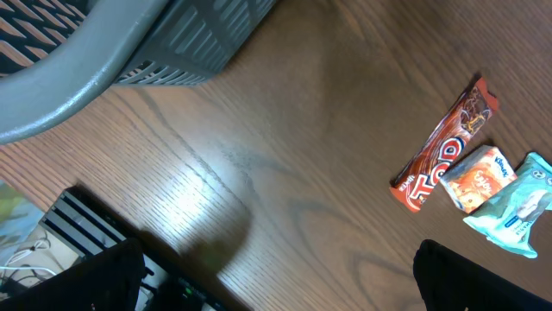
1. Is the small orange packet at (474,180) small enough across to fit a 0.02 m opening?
No.
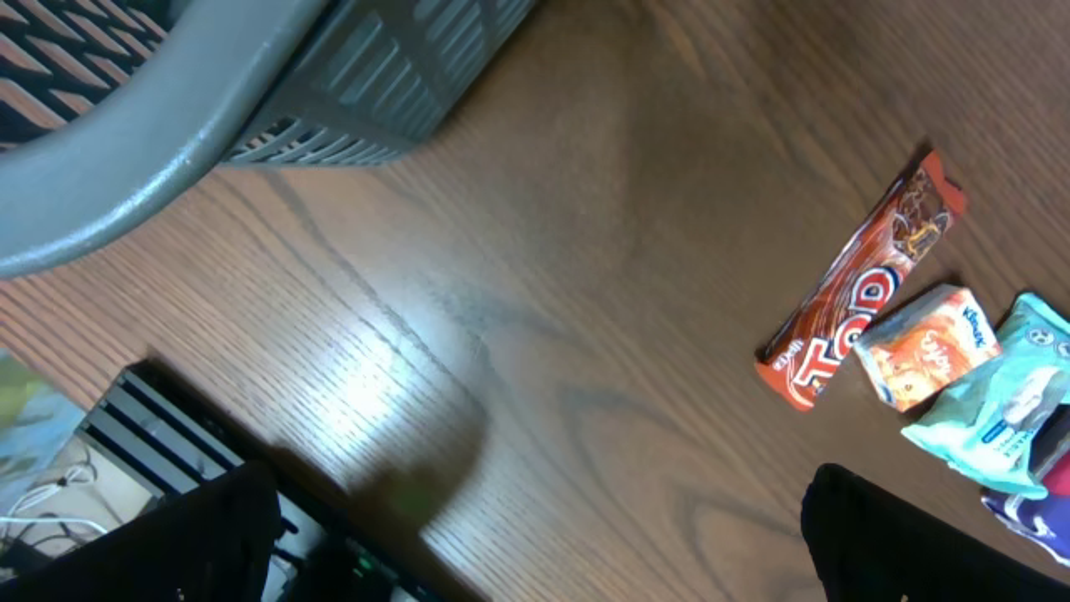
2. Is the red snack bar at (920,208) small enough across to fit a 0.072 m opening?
Yes.
